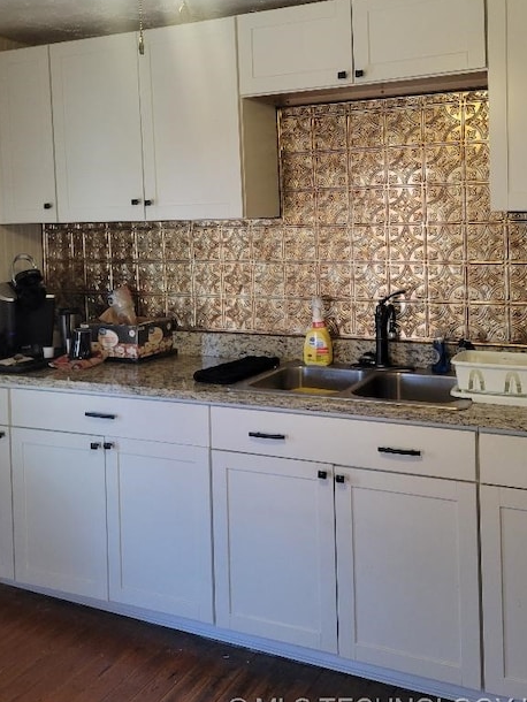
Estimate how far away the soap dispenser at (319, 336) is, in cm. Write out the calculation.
Endpoints: (318, 296), (318, 366)
True size ≈ 27.0 cm
Size in pixels = 366 − 296 = 70 px
Focal length ≈ 730 px
Distance from the camera = focal length × true size / size in pixels = 730 × 27.0 / 70 = 281.6 cm
